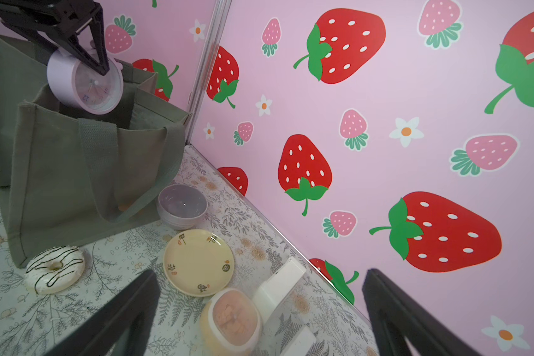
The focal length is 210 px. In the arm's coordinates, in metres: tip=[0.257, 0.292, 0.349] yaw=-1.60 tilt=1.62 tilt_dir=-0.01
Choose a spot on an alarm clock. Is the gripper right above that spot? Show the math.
Alarm clock: pixel (88, 86)
Where the gripper would land: below the picture
Error right in the picture ≈ -0.247 m
Error up in the picture ≈ 0.244 m
Picture right, in the arm's axes = (cos(yaw), sin(yaw)) = (cos(-1.60), sin(-1.60)) = (-0.029, -1.000)
Picture up, in the arm's axes = (-sin(yaw), cos(yaw)) = (1.000, -0.029)
Move = error right · picture right + error up · picture up = -0.247 · (-0.029, -1.000) + 0.244 · (1.000, -0.029) = (0.251, 0.240) m
Goal = tip + move = (0.257, 0.292) + (0.251, 0.240) = (0.508, 0.532) m
Length of the move = √(0.251² + 0.240²) = 0.347 m
Lined up (within 0.02 m)? 0.347 ≥ 0.02, so no
